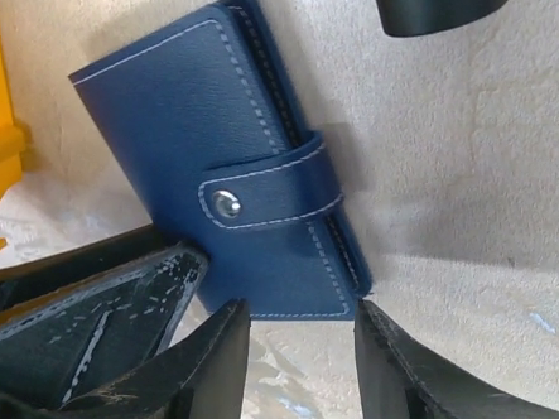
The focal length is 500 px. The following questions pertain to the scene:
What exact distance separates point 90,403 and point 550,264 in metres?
0.121

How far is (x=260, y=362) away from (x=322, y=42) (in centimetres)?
15.7

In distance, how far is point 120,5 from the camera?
0.532 feet

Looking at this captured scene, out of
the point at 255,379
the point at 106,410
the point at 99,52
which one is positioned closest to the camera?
the point at 106,410

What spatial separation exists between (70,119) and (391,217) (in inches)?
5.35

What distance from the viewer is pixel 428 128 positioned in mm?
131

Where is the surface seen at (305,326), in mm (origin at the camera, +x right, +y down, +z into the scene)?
(11, 48, 202)

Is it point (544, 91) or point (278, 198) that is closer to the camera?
point (544, 91)

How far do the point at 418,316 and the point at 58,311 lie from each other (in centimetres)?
11.8

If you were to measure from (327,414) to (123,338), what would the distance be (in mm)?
114

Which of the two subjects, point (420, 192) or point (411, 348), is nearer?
point (411, 348)

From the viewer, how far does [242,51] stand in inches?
5.13

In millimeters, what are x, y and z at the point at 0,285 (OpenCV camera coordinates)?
(-99, 27, 179)

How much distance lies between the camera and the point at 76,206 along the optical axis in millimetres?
240

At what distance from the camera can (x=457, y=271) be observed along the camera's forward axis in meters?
0.150

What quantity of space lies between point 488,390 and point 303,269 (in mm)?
87

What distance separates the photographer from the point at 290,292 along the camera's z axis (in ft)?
0.549

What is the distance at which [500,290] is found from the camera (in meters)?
0.146

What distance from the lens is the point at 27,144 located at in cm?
23.2

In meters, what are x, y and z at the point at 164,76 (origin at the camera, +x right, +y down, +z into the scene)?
(-0.032, -0.037, 0.146)

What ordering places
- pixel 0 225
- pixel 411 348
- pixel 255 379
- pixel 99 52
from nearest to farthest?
1. pixel 411 348
2. pixel 99 52
3. pixel 255 379
4. pixel 0 225

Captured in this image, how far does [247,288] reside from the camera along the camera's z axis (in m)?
0.178

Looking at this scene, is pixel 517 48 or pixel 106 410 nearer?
pixel 106 410
